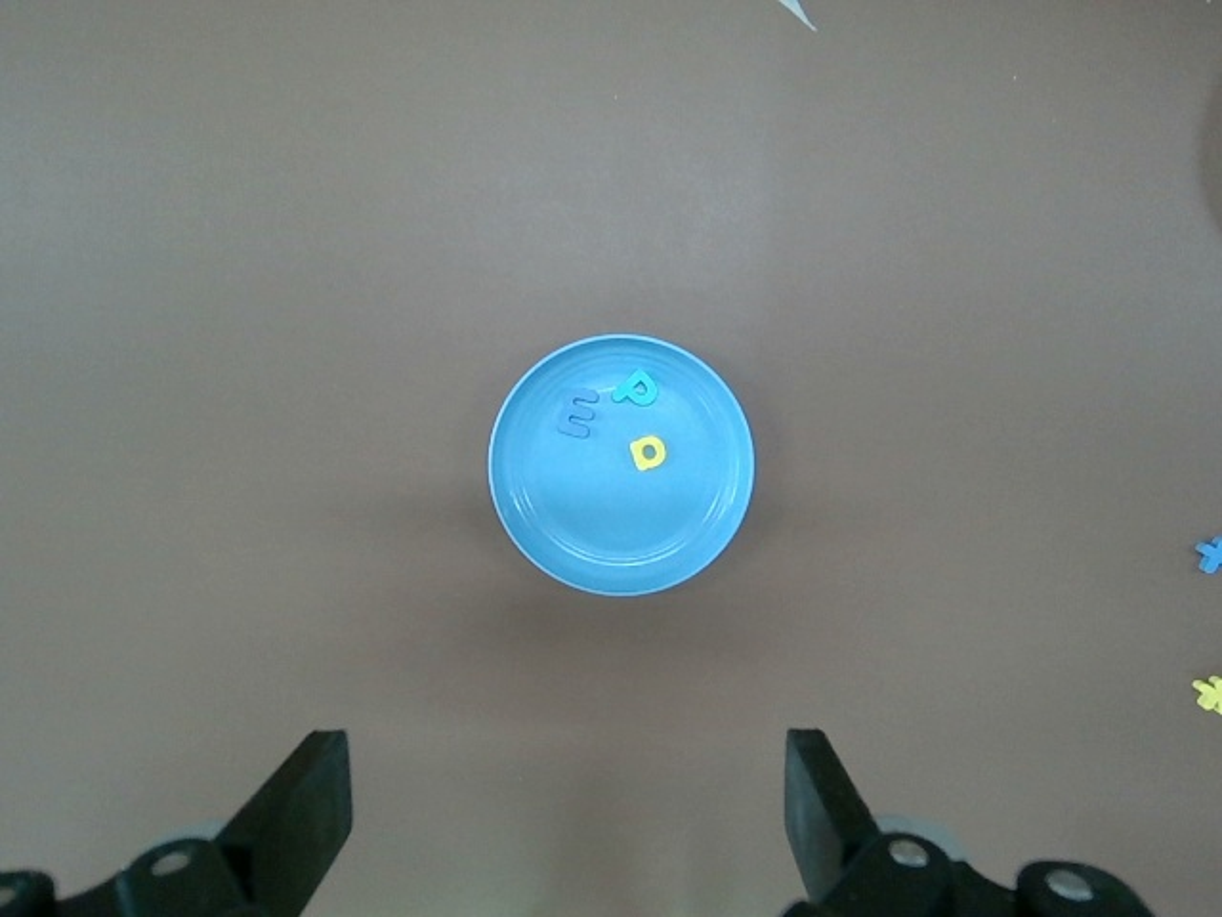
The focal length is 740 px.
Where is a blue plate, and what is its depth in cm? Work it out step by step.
Position in the image: (621, 457)
Edges: (489, 465), (753, 465)
Apparent size = 753 - 489 = 264 px
Actual size ≈ 19.5 cm
Depth = focal length · actual size / apparent size = 740 · 19.5 / 264 = 54.7 cm
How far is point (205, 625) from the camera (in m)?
0.595
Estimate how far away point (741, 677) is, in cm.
60.2
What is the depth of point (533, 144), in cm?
53.2
